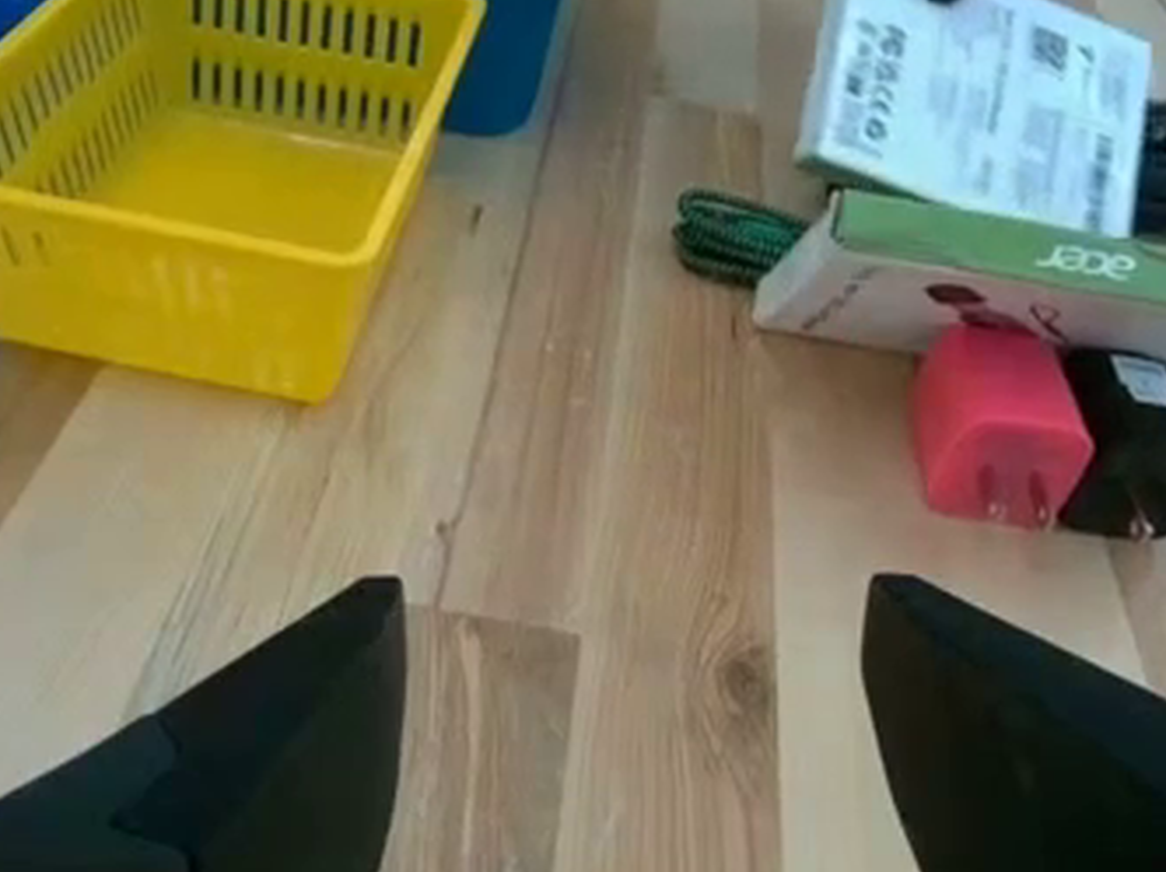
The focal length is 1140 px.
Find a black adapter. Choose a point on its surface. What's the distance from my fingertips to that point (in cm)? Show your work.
Where the fingertips would meet: pixel (648, 629), depth ≈ 11.0 cm
Black adapter: pixel (1153, 471), depth ≈ 27.3 cm
Ahead = object depth - fingertip depth = 27.3 - 11.0 = 16.3 cm
Right of the fingertips ≈ 13.8 cm
Down from the fingertips ≈ -0.9 cm
Distance = sqrt(ahead^2 + right^2 + down^2) = sqrt(16.3^2 + 13.8^2 + (-0.9)^2) = 21.4 cm
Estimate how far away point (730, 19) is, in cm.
50.6
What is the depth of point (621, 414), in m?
0.303
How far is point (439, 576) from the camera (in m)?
0.256
